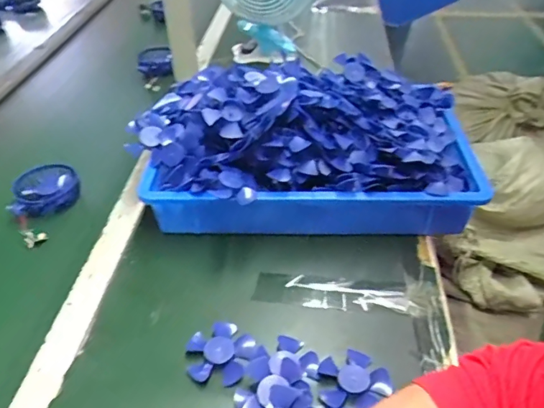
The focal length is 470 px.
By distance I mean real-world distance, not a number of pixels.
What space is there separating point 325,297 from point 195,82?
1.247 feet

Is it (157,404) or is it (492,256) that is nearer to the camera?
(157,404)

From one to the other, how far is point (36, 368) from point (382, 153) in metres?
0.446

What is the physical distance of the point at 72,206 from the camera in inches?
25.70

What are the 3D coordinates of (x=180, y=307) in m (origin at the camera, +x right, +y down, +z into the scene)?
(-0.105, 0.119, 0.535)

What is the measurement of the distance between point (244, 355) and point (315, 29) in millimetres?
845

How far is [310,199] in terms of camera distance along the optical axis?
0.562 meters

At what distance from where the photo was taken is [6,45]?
3.942 ft

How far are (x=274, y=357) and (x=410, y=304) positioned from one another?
17.1 cm

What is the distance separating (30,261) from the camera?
0.595m

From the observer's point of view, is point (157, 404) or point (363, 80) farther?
point (363, 80)

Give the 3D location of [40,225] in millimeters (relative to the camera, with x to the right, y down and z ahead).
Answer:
(-312, 30, 628)

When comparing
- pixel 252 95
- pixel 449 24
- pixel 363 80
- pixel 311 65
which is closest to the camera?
pixel 252 95

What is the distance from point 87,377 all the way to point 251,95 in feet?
1.240

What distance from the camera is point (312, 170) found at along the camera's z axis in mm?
564

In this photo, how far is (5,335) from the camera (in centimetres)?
53.9

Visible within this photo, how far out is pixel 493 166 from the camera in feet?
2.818

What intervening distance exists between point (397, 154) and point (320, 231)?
0.141 m

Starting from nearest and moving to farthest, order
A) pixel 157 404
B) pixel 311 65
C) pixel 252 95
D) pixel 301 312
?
1. pixel 157 404
2. pixel 301 312
3. pixel 252 95
4. pixel 311 65

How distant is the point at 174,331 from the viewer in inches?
20.30

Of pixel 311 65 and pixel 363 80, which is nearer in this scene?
pixel 363 80

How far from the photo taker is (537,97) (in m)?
1.154

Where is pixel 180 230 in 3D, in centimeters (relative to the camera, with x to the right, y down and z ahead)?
(-12.0, 3.5, 61.0)
